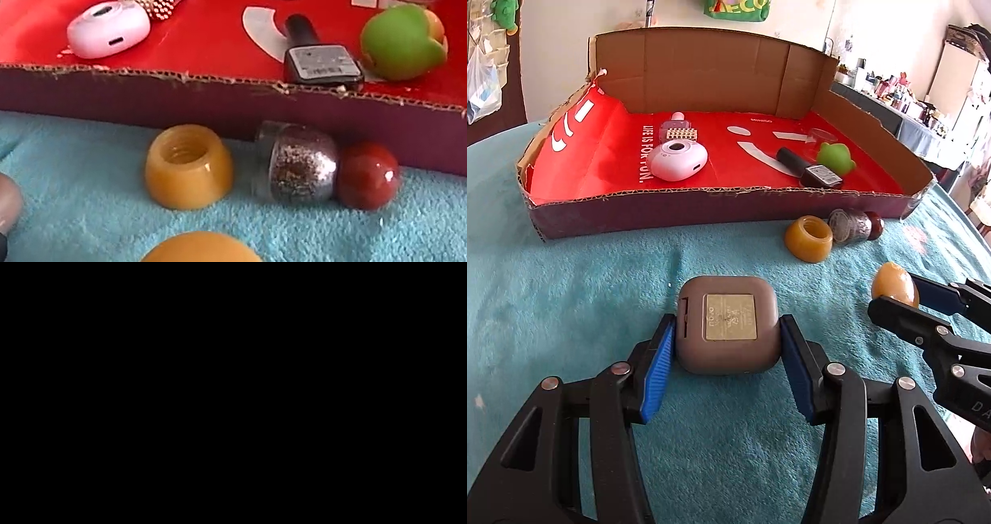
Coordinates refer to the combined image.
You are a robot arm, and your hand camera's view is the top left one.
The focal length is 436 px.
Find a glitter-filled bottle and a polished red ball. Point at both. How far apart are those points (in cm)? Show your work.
Glitter-filled bottle: pixel (296, 159), depth ~ 15.3 cm
Polished red ball: pixel (367, 176), depth ~ 14.8 cm
Difference across the image ~ 2.6 cm
Depth difference = 15.3 - 14.8 = 0.5 cm
Straight-line distance = sqrt(difference across the image**2 + depth difference**2) = sqrt(2.6**2 + 0.5**2) = 2.6 cm
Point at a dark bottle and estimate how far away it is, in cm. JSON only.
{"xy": [314, 52], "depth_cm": 20.2}
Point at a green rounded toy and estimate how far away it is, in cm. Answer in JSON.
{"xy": [399, 44], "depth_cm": 19.7}
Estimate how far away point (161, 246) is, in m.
0.119
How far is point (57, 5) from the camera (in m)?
0.311
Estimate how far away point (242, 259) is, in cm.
11.4
